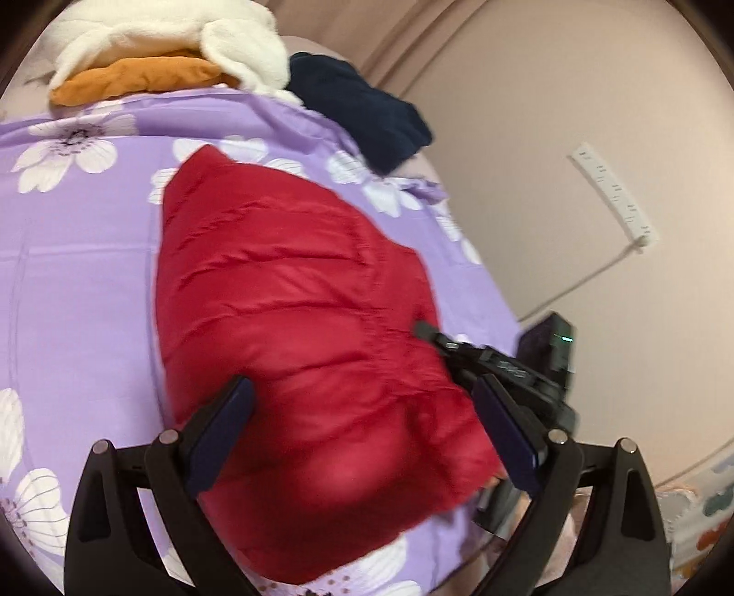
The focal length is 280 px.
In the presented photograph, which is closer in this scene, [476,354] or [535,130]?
[476,354]

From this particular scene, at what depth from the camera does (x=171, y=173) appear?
10.88 inches

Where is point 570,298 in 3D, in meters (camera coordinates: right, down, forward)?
(0.666, -0.003, 0.754)

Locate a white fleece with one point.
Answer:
[169,32]

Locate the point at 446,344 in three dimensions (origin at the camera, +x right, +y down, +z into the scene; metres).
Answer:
(0.067, 0.038, 0.232)

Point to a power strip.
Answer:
[614,197]

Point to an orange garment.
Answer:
[137,78]

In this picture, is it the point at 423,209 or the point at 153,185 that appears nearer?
the point at 153,185

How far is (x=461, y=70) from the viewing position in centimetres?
93.5

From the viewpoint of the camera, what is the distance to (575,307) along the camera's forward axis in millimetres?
739

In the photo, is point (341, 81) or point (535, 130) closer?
point (341, 81)

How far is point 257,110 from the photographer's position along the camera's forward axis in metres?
0.35

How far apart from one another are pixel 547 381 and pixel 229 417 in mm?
210

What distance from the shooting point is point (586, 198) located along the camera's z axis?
26.36 inches

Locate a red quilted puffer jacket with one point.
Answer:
(298, 329)

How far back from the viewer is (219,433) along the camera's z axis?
0.08 meters

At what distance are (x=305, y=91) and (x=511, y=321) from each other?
2.067ft

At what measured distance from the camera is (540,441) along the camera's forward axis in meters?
0.07

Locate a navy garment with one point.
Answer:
(362, 118)

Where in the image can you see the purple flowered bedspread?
(78, 257)

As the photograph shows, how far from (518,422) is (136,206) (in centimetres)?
37.8

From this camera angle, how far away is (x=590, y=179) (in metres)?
0.65

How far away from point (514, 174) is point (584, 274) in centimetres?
44.2
